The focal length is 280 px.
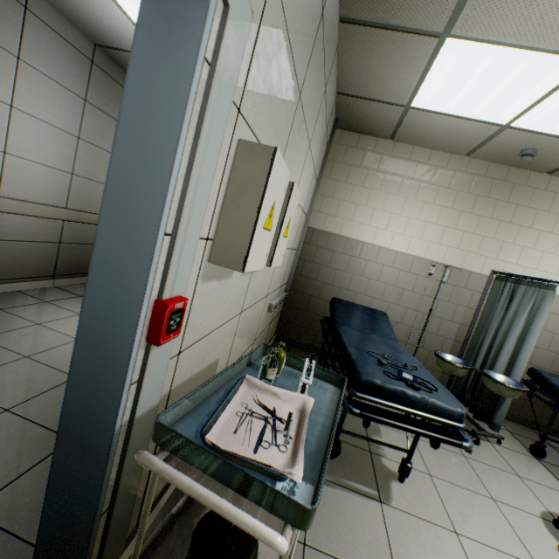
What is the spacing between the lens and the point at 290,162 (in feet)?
6.73

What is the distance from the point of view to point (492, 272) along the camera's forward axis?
3.62 metres

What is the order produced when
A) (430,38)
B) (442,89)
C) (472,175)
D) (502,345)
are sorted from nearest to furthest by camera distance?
(430,38), (442,89), (502,345), (472,175)

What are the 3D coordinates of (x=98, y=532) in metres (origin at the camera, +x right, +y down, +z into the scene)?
(-0.62, 0.87, 0.96)

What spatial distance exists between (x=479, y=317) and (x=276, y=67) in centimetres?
414

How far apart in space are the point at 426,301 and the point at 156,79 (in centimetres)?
416

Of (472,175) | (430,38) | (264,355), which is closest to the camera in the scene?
(264,355)

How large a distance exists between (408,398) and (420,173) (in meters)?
3.27

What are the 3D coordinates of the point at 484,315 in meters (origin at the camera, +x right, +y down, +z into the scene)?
(2.61, 0.46, 3.56)

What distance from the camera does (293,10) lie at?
1257 mm

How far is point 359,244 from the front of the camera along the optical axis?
13.5 feet

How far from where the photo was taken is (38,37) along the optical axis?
119 inches

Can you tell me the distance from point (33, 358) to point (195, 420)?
7.42 ft

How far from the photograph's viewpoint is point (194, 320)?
121 centimetres

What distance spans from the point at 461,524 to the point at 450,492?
0.29 m

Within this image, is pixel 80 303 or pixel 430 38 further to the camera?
pixel 80 303

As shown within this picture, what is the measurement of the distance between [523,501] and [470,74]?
361 cm

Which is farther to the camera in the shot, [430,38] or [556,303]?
[556,303]

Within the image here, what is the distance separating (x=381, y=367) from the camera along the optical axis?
213cm

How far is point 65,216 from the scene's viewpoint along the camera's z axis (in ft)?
12.7

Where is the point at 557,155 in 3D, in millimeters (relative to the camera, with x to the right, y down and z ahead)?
(3114, -1393, 3129)

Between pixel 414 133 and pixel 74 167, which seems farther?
pixel 74 167

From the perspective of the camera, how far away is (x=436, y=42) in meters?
2.13
